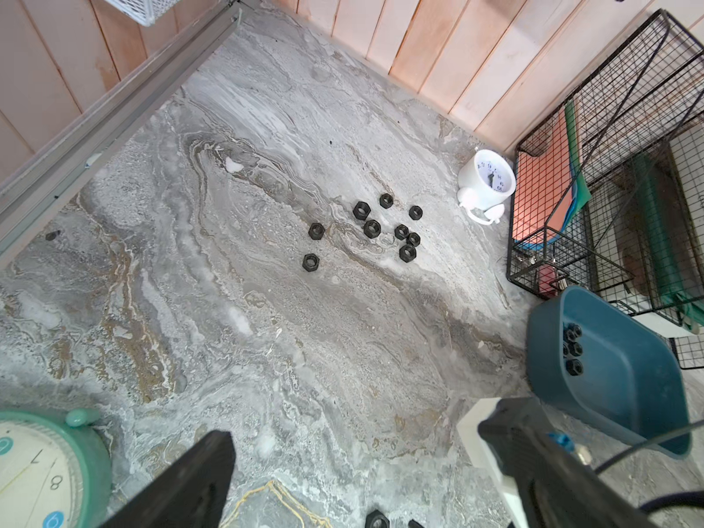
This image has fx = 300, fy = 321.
Looking down the gripper's axis, the fingertips are behind the teal alarm clock by 2.3 inches.
For alignment with the teal alarm clock, the direction of travel is left.
Relative to where the jaws point in the wrist view, the teal alarm clock is 4.0 inches down.
